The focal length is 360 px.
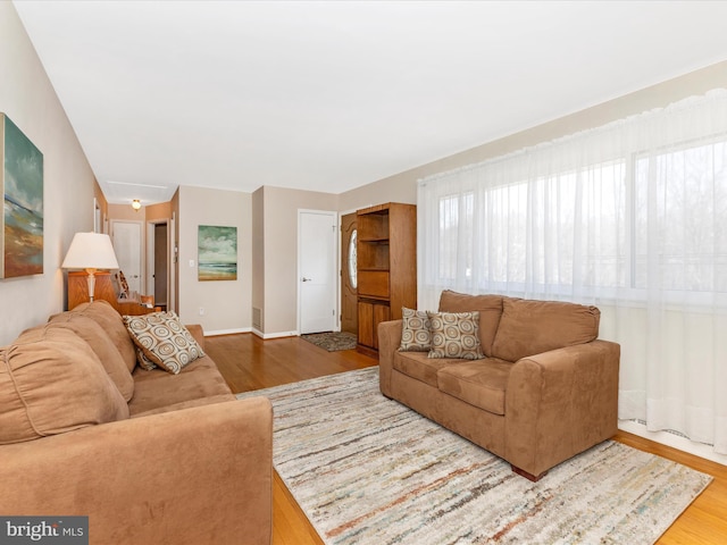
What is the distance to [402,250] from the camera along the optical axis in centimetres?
437

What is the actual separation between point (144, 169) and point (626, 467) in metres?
5.68

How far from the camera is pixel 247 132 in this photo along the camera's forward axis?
3.34 meters

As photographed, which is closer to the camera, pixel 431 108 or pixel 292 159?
pixel 431 108

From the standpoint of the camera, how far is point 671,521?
1.65m

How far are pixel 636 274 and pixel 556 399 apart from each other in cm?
120

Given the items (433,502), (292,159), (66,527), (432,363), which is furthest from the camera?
(292,159)

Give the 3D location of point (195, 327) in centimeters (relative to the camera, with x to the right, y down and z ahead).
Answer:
(-143, 47, 305)

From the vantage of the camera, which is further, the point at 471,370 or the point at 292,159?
the point at 292,159

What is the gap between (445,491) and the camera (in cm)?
186

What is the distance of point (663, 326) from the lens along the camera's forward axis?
7.68ft

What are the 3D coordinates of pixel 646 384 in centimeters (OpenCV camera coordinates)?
(191, 75, 240)

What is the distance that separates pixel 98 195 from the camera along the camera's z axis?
5.31m

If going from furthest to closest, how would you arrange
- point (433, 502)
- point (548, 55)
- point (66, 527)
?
point (548, 55), point (433, 502), point (66, 527)

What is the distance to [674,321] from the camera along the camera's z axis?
231 centimetres

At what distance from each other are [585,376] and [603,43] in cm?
191

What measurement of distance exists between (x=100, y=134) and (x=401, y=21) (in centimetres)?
313

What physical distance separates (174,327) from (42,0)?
191 cm

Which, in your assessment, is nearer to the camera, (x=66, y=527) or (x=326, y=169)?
(x=66, y=527)

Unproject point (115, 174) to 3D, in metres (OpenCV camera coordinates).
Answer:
(-3.40, -1.34, 4.88)

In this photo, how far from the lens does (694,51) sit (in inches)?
82.0

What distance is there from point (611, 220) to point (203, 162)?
4249 millimetres

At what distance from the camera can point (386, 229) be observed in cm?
489
